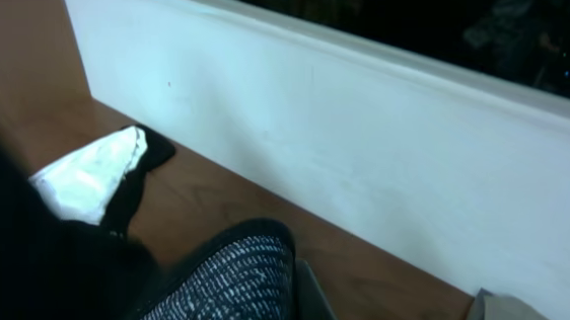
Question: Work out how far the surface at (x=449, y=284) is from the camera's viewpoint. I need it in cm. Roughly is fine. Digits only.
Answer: 63

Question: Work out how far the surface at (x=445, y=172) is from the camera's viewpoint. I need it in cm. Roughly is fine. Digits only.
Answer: 53

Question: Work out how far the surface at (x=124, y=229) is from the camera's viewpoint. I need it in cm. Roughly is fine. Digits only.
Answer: 64

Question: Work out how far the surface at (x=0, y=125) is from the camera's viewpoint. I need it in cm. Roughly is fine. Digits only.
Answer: 84

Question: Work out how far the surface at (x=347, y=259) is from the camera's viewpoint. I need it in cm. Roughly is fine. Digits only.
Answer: 65

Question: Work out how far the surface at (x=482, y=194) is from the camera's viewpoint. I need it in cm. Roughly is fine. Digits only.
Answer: 52

